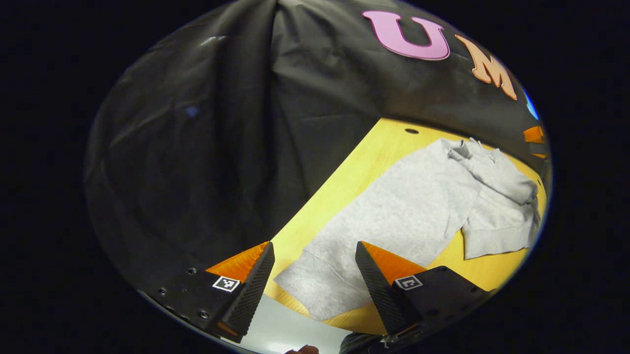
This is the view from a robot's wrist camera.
**If you stretched a string from the spot at <402, 186> straight to the spot at <309, 189>, how long would it be?**
63.0 cm.

**Can you tell how far the spot at <278, 110> is from the camera?**
56.4 cm.

**Can you tell me which is farther away, the spot at <184, 180> or the spot at <309, 189>?**
The spot at <309, 189>.

**What's the distance from my viewpoint to the spot at <227, 281>?**
6.1 cm.

**The spot at <402, 186> vs the spot at <285, 266>, which is nearer the lens?**
The spot at <285, 266>.

**Estimate the real-world distance between the spot at <227, 281> and the spot at <381, 157>.**
36.6 cm.

